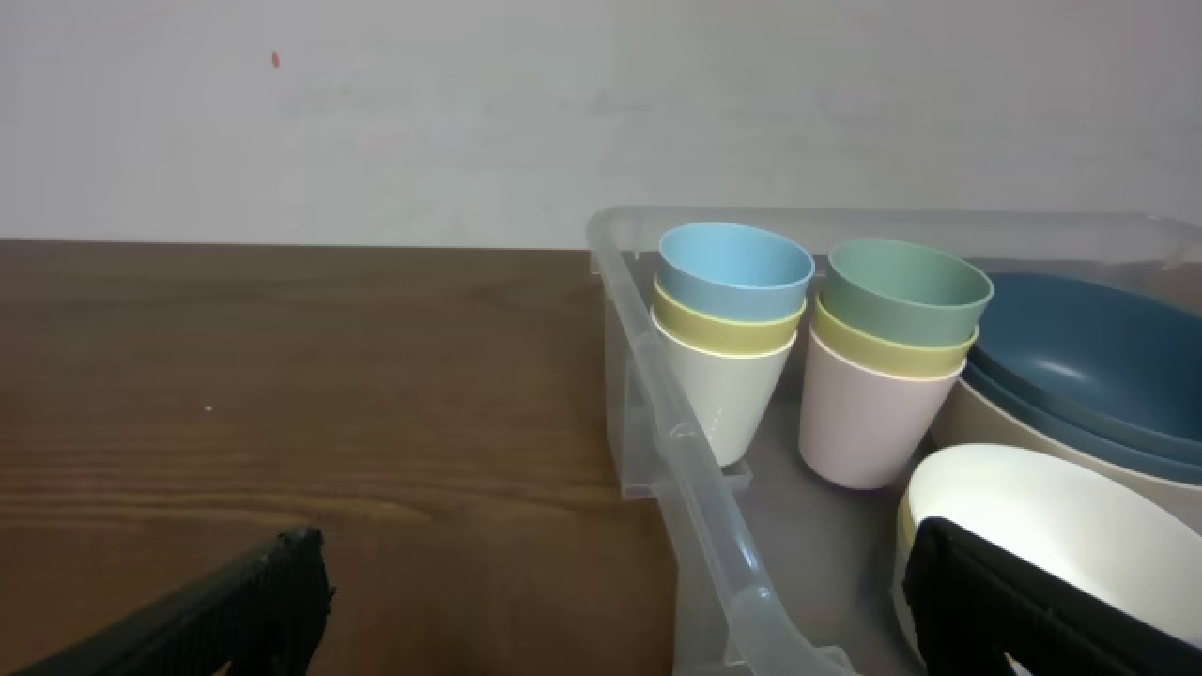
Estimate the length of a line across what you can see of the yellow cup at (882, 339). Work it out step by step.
Real size ≈ 6.8 cm
Edge pixels: (814, 324), (962, 358)
Size in pixels = sqrt((962 - 814)^2 + (358 - 324)^2) = 152 px
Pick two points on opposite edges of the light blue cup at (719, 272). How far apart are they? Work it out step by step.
Real size ≈ 7.4 cm
Edge pixels: (660, 272), (814, 272)
Size in pixels = 814 - 660 = 154 px
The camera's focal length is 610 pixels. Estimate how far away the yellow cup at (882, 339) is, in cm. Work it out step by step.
Depth = focal length * real size / size in pixels = 610 * 6.8 / 152 = 27.3 cm
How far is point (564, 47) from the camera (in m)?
0.519
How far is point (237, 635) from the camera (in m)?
0.074
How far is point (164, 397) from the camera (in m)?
0.382
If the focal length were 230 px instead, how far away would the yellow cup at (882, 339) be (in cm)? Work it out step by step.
Depth = focal length * real size / size in pixels = 230 * 6.8 / 152 = 10.3 cm
